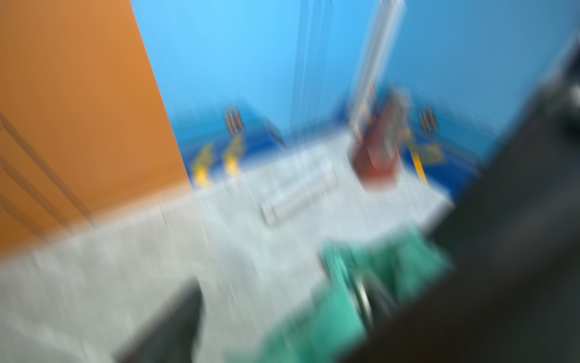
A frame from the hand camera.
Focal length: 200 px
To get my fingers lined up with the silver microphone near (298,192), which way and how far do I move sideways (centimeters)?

3.2 centimeters to the right

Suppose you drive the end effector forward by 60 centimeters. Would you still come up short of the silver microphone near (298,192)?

No

